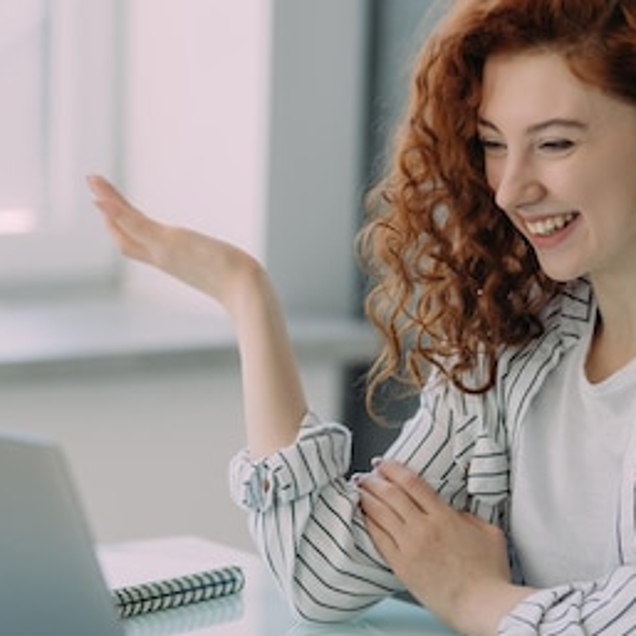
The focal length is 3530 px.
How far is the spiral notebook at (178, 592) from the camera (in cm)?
296.3
